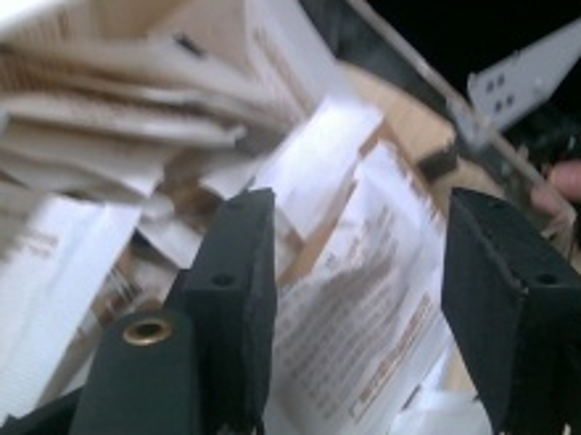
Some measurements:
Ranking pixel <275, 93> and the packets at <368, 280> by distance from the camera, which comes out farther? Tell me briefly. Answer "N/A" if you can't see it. From the camera's viewpoint, the farther of pixel <275, 93> and the packets at <368, 280> is pixel <275, 93>.
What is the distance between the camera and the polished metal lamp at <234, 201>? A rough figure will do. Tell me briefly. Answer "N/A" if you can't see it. N/A
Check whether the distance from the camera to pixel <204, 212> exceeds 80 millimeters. Yep
